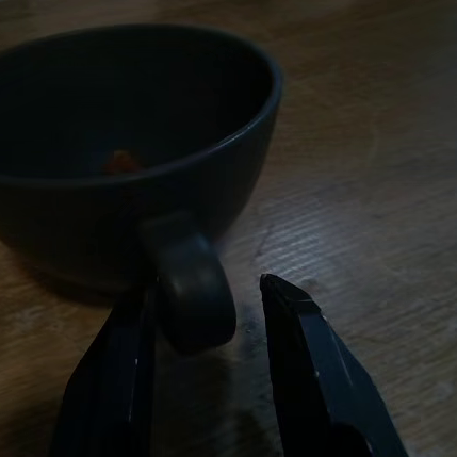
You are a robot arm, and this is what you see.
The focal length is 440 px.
Looking at the dark cup and the handle, the one further back is the dark cup.
From one end to the other, the handle is roughly 3 cm.
